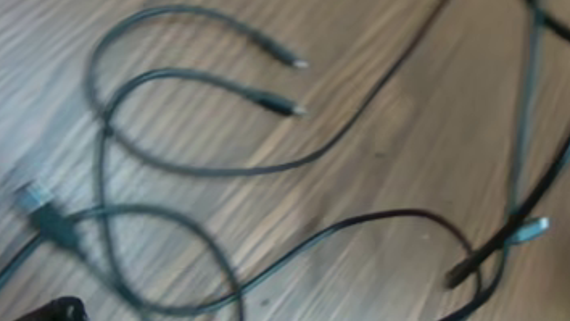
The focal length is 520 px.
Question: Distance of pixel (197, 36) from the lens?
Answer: 13.5 inches

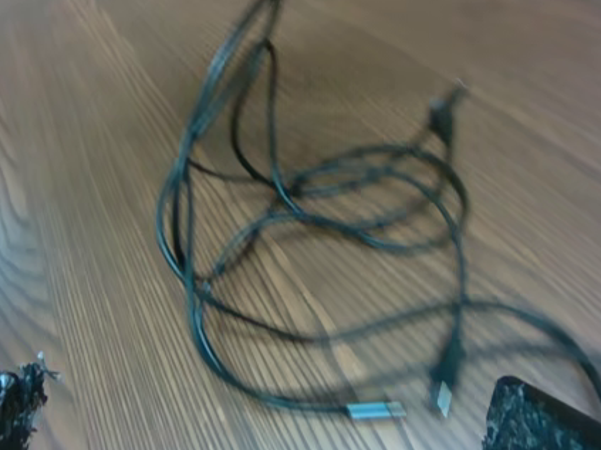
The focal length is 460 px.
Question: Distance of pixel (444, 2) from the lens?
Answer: 19.1 inches

